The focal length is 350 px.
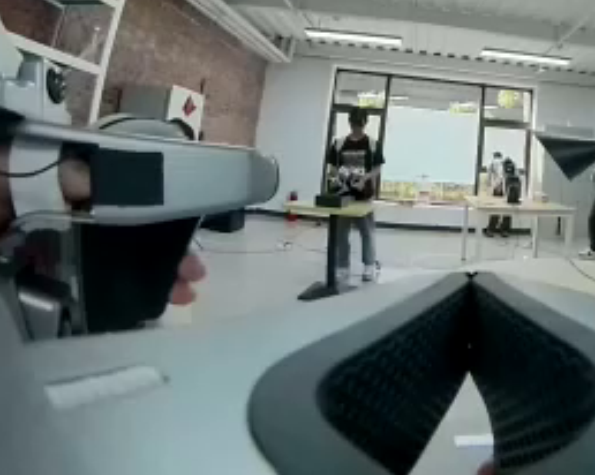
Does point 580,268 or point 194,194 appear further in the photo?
point 580,268

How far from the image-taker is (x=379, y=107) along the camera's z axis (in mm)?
4116

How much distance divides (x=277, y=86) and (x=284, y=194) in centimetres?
140.8

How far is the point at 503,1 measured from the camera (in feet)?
6.77

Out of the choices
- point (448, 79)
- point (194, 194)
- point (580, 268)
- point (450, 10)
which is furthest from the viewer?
point (448, 79)

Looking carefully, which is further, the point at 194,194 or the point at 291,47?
the point at 291,47

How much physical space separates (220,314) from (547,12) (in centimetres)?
342.4

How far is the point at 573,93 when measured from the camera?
3.03 meters

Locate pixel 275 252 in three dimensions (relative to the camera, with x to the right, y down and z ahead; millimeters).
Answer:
(-199, 136, 3548)

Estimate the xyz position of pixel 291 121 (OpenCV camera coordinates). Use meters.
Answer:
(-0.135, -1.454, 4.560)

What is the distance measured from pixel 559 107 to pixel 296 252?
344.4cm

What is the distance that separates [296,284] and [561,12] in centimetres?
318.3

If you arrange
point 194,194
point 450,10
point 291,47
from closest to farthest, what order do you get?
point 194,194 < point 450,10 < point 291,47

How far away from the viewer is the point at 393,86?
157.13 inches

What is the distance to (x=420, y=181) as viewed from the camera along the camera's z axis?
417.7cm

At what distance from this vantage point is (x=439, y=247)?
3535 millimetres

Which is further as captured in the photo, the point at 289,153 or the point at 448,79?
the point at 289,153

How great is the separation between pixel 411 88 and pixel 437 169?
107.8 centimetres

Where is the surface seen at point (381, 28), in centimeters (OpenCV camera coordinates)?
(77.2, -226.8, 338.0)

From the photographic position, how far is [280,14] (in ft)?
11.46

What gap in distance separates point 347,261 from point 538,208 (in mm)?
1613

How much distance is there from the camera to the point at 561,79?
3.02 m

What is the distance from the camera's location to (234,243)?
378.6 centimetres
